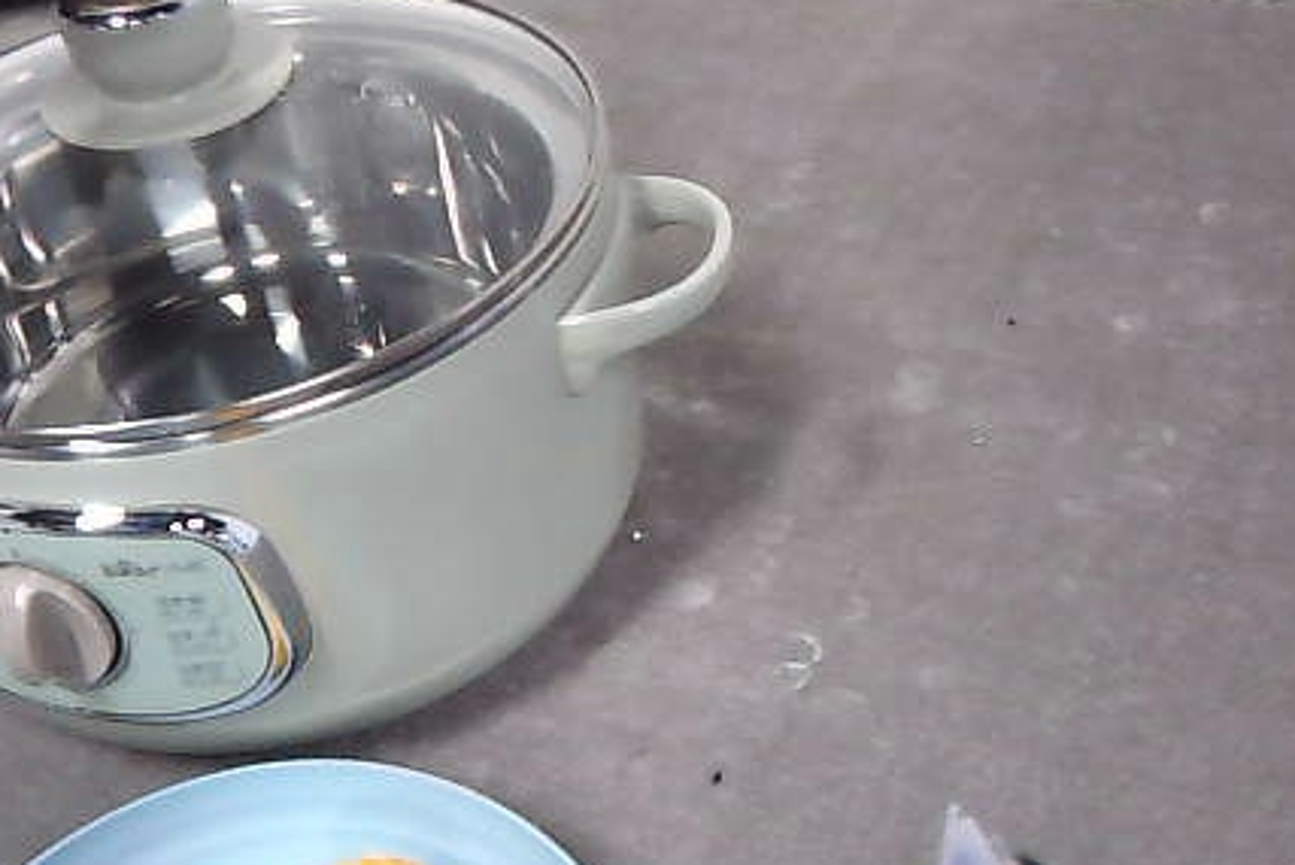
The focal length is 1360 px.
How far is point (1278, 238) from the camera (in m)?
0.52
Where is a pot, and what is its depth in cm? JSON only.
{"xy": [210, 329], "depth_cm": 50.5}
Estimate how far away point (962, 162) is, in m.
0.59
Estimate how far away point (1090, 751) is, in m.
0.38
